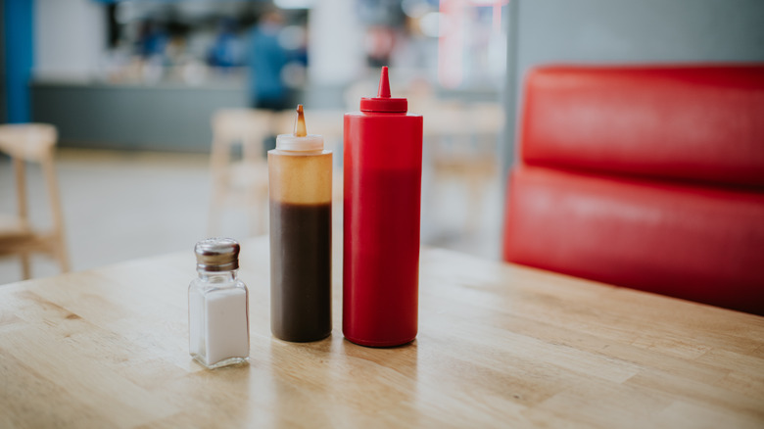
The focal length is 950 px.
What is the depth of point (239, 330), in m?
0.798
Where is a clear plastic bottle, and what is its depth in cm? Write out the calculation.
Location: (300, 236)
Endpoints: (300, 105), (302, 340)
Size in the image = √((302 − 300)² + (340 − 105)²) = 235 px
Real size ≈ 20.4 cm
Distance = focal length × real size / size in the image = 950 × 20.4 / 235 = 82.5 cm
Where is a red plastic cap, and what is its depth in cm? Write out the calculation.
Location: (384, 98)
Endpoints: (362, 97), (407, 105)
Size in the image = √((407 − 362)² + (105 − 97)²) = 46 px
Real size ≈ 3.9 cm
Distance = focal length × real size / size in the image = 950 × 3.9 / 46 = 80.5 cm
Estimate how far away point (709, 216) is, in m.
1.224
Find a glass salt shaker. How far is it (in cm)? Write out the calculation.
Location: (218, 306)
Endpoints: (216, 238), (219, 366)
Size in the image = √((219 − 216)² + (366 − 238)²) = 128 px
Real size ≈ 10.7 cm
Distance = focal length × real size / size in the image = 950 × 10.7 / 128 = 79.4 cm
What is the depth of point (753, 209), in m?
1.191
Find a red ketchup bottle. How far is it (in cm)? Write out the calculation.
Location: (381, 219)
Endpoints: (379, 345), (383, 67)
Size in the image = √((383 − 379)² + (345 − 67)²) = 278 px
Real size ≈ 24.1 cm
Distance = focal length × real size / size in the image = 950 × 24.1 / 278 = 82.4 cm
